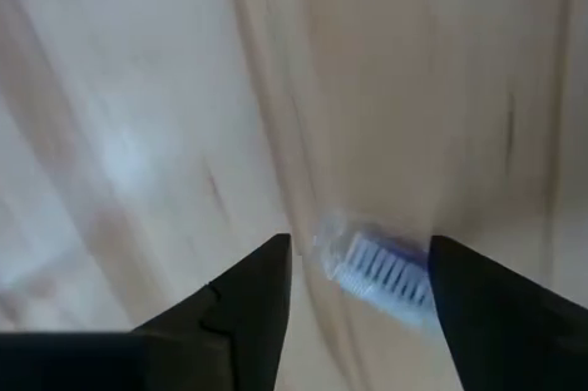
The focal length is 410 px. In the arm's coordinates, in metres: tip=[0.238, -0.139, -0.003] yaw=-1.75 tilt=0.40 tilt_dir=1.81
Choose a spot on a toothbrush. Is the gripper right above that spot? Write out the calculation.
Toothbrush: pixel (384, 277)
Where the gripper would land: (371, 230)
Offset right in the picture ≈ 0.006 m
Offset up in the picture ≈ -0.016 m
Picture right, in the arm's axes = (cos(yaw), sin(yaw)) = (cos(-1.75), sin(-1.75)) = (-0.178, -0.984)
Picture up, in the arm's axes = (-sin(yaw), cos(yaw)) = (0.984, -0.178)
Move = offset right × picture right + offset up × picture up = 0.006 × (-0.178, -0.984) + (-0.016) × (0.984, -0.178) = (-0.017, -0.003) m
New position = tip + move = (0.238, -0.139) + (-0.017, -0.003) = (0.221, -0.142) m
Length of the move = √((-0.017)² + (-0.003)²) = 0.017 m
Lined up (within 0.02 m)? 0.017 < 0.02, so yes
